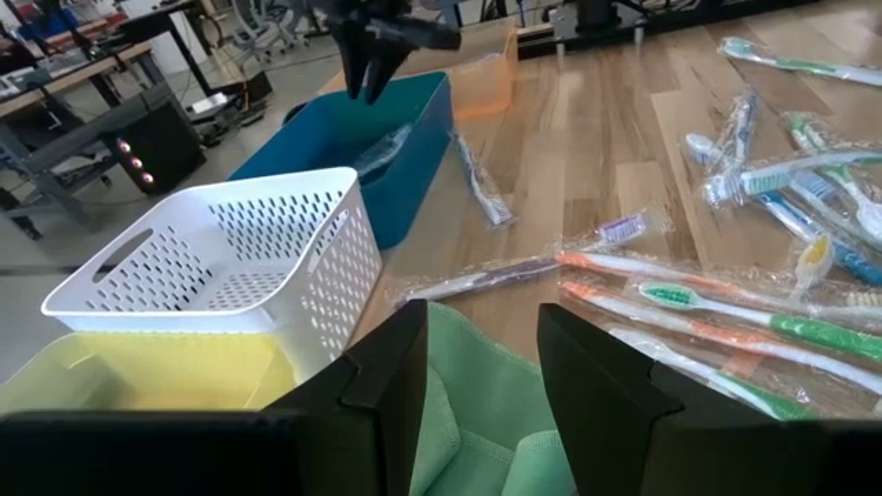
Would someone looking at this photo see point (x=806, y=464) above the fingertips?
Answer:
No.
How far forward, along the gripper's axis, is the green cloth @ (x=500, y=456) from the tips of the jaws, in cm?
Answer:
Estimated 7.5 centimeters.
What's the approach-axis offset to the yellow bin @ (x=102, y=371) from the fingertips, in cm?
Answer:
15.5 centimeters or so.
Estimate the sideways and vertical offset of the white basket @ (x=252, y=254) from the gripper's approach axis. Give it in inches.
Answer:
It's 7.4 inches to the left and 3.4 inches down in the gripper's frame.
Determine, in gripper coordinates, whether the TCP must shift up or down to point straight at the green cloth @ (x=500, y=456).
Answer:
To aim directly at the green cloth @ (x=500, y=456), the end effector must shift, in its own frame, down.
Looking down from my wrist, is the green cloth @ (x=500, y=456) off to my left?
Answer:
no
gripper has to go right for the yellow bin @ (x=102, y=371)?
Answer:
no
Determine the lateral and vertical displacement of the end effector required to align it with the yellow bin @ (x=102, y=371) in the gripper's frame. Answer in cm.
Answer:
Aligning the claw with the yellow bin @ (x=102, y=371) in gripper coordinates takes 24.1 centimeters to the left and 12.2 centimeters down.
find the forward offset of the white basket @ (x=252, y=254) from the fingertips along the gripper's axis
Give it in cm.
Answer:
Something like 28.8 centimeters.
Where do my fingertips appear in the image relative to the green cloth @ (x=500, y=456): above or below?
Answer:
In the image, the fingertips are above the green cloth @ (x=500, y=456).
